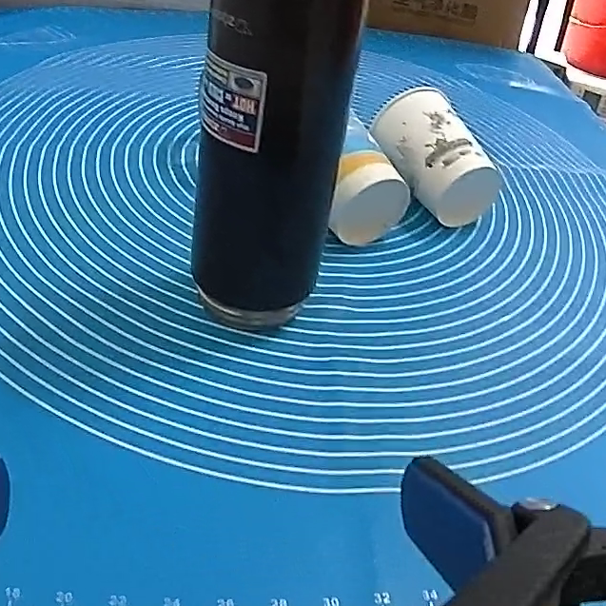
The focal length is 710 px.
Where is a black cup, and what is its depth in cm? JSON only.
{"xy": [279, 123], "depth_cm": 27.3}
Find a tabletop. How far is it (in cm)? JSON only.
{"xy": [112, 484], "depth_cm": 27.2}
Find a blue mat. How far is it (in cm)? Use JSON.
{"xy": [112, 437], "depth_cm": 29.1}
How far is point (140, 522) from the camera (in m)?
0.259
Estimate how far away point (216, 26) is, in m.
0.264
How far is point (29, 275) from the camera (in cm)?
36.7
